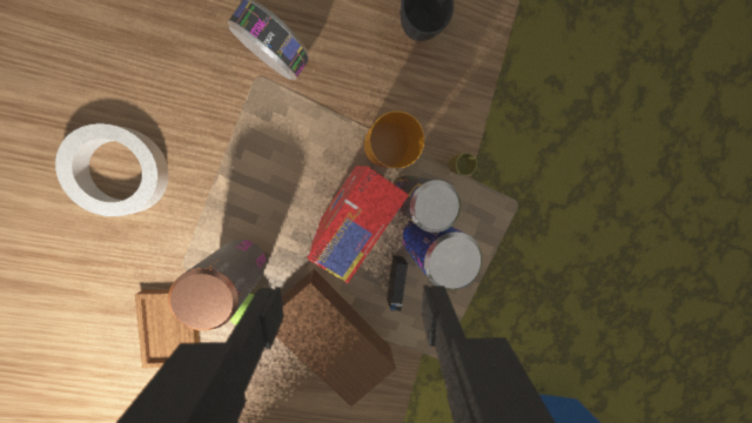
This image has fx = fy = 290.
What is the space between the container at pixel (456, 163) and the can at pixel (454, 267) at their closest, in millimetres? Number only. 67
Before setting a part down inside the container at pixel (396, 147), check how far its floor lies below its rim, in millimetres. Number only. 79
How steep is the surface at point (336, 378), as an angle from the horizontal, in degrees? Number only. 0
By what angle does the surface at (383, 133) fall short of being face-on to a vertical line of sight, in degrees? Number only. 0
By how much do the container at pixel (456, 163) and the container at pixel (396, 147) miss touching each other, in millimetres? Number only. 62
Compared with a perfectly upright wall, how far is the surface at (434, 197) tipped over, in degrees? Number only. 90
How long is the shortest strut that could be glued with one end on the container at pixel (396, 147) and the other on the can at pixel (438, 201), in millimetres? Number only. 17
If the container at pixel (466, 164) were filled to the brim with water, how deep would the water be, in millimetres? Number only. 25
